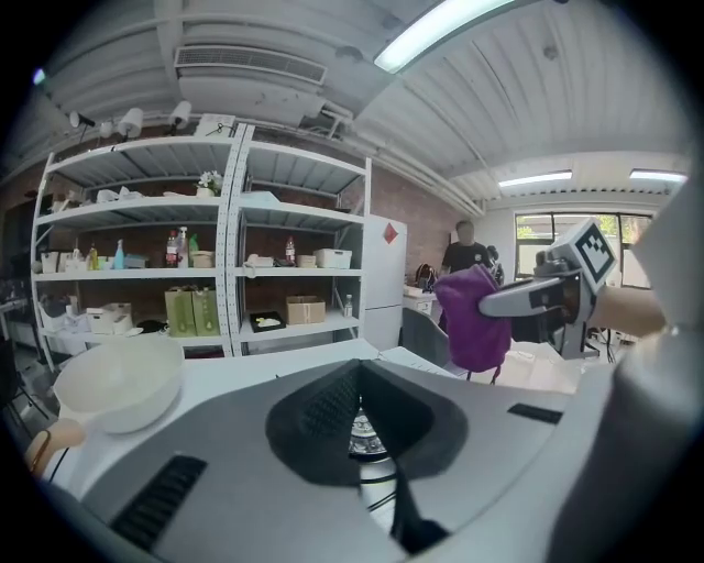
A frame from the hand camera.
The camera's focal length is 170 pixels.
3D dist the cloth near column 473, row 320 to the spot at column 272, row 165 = 1.6 metres
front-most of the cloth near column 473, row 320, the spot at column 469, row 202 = the cloth near column 473, row 320
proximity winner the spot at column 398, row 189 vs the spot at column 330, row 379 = the spot at column 330, row 379
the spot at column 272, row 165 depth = 1.1 metres
